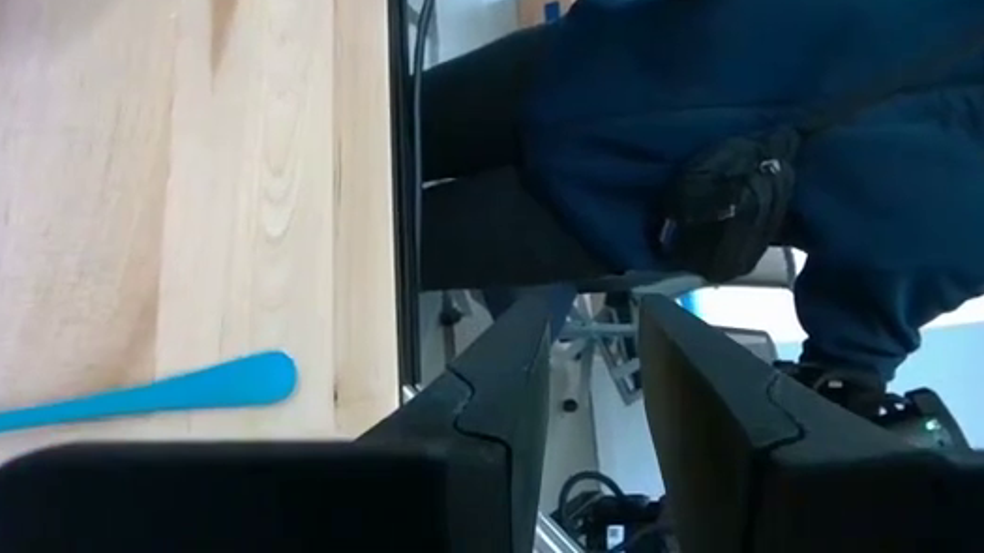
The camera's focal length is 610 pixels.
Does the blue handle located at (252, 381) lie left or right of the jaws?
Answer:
left
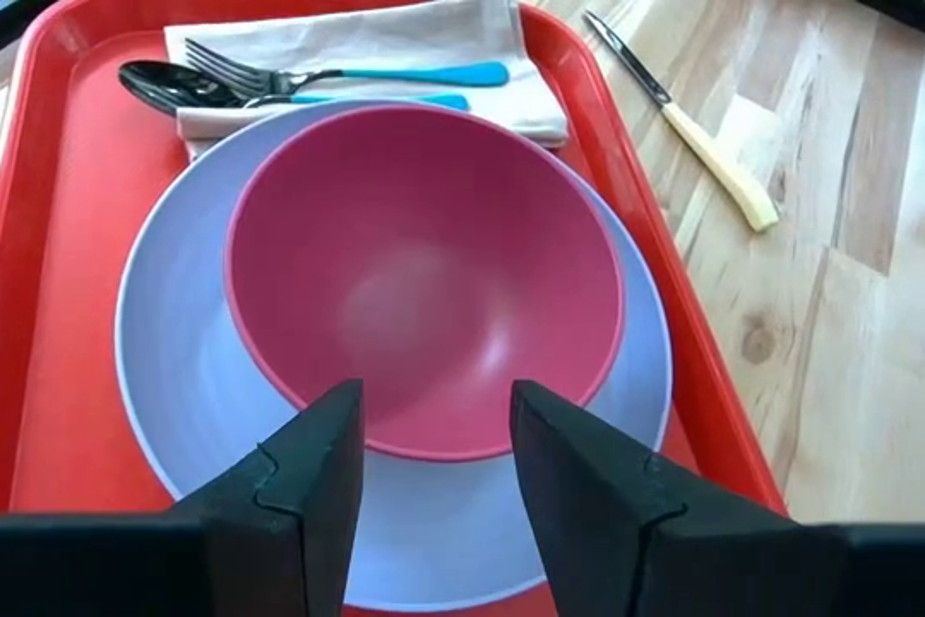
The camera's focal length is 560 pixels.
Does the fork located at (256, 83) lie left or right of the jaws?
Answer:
left
